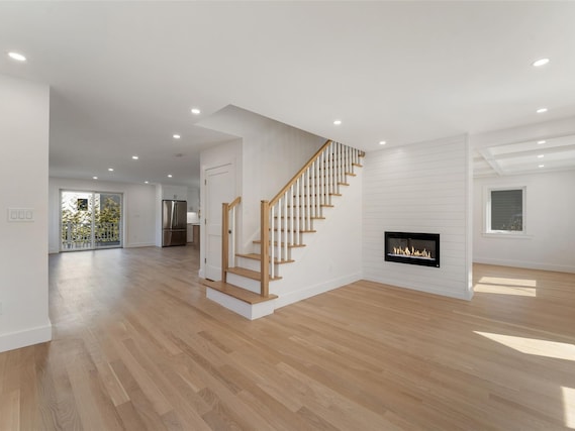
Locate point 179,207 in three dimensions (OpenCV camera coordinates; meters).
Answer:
(-4.54, -0.34, 11.00)

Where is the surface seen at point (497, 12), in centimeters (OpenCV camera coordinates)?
(137, -132, 156)

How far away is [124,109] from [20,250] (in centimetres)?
194

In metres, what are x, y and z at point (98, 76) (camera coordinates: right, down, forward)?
(-1.84, -1.37, 2.59)

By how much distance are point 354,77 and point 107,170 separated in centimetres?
792

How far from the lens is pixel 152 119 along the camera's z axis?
146 inches

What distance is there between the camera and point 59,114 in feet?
11.9

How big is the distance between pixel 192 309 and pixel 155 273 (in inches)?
112

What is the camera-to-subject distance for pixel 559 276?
208 inches

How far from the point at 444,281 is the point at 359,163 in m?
2.73

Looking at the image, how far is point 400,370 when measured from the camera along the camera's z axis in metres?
2.09

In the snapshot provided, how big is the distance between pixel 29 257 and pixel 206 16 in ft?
9.46

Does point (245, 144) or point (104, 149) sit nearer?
point (245, 144)

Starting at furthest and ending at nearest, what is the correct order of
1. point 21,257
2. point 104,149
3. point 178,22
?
point 104,149
point 21,257
point 178,22

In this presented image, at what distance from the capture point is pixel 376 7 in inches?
62.1

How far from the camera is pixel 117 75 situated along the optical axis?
2.55 meters

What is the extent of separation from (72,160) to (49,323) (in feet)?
17.3

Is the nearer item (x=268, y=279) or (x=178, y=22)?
(x=178, y=22)

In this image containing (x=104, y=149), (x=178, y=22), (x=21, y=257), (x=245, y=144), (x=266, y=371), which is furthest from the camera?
(x=104, y=149)

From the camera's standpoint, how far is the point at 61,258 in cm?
796

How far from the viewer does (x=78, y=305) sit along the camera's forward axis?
150 inches

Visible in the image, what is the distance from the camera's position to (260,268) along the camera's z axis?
3.87 metres

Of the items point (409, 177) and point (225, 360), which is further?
point (409, 177)
